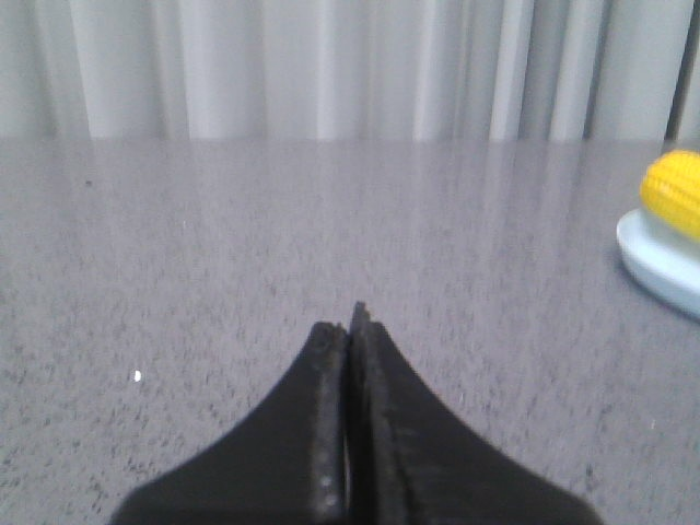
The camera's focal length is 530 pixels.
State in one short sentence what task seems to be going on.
The robot seems to be handling objects on a speckled countertop, possibly about to pick something up.
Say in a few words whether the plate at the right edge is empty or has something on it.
Has something on it
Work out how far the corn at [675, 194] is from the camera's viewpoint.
Approximately 37.5cm.
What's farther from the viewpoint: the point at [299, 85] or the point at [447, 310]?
The point at [299, 85].
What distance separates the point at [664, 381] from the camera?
Approximately 25.6cm.
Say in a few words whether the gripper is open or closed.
Closed, fingertips together
